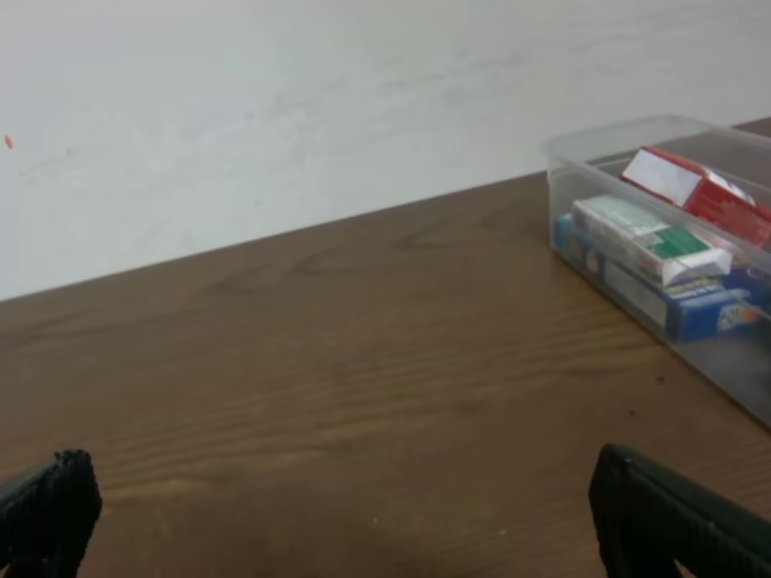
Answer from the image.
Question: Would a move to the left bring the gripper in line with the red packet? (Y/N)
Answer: N

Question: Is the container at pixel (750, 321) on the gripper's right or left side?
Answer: right

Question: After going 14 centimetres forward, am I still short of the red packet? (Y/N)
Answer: Y

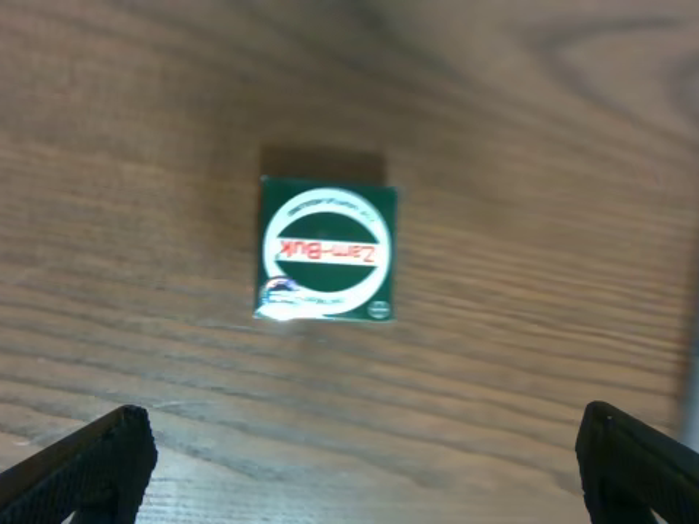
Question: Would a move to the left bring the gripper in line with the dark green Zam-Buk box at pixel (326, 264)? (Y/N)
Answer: Y

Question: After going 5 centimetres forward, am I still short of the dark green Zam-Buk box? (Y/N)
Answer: Y

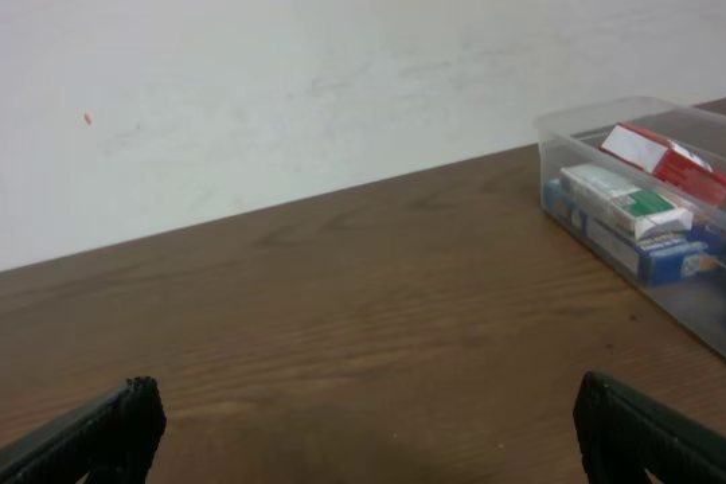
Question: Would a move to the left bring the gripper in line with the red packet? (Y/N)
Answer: N

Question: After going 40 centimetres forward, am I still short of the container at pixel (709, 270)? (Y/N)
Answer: N

